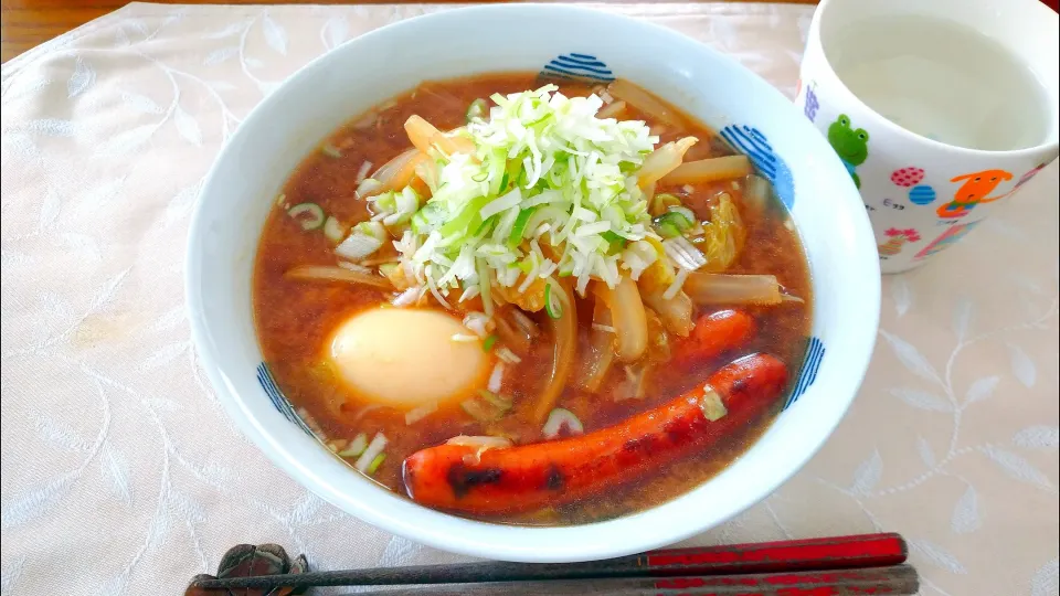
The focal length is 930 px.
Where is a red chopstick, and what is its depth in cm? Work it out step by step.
Location: (625, 566)
Edge pixels: (200, 583), (907, 550)
Size in pixels = sqrt((907 - 200)^2 + (583 - 550)^2) = 708 px
Physical size: about 20.4 cm
Depth = focal length * physical size / size in pixels = 930 * 20.4 / 708 = 26.8 cm
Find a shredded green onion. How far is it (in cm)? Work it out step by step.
Location: (527, 200)
Edge pixels: (399, 251), (657, 140)
Size in pixels = sqrt((657 - 399)^2 + (251 - 140)^2) = 281 px
Physical size: about 8.5 cm
Depth = focal length * physical size / size in pixels = 930 * 8.5 / 281 = 28.1 cm
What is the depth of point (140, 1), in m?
0.400
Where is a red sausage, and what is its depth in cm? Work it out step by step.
Location: (592, 450)
Edge pixels: (416, 500), (781, 391)
Size in pixels = sqrt((781 - 416)^2 + (500 - 391)^2) = 381 px
Physical size: about 10.8 cm
Depth = focal length * physical size / size in pixels = 930 * 10.8 / 381 = 26.4 cm
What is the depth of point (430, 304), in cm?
29.7
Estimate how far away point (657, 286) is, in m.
0.294
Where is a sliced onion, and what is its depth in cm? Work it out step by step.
Location: (560, 352)
Edge pixels: (543, 419), (570, 290)
Size in pixels = sqrt((570 - 543)^2 + (419 - 290)^2) = 132 px
Physical size: about 4.1 cm
Depth = focal length * physical size / size in pixels = 930 * 4.1 / 132 = 28.9 cm
